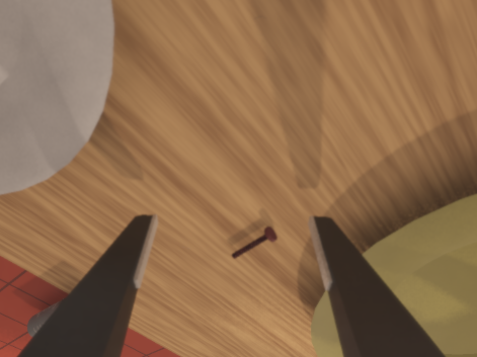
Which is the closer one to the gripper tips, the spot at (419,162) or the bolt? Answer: bolt
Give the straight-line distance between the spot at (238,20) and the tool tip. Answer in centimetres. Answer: 7
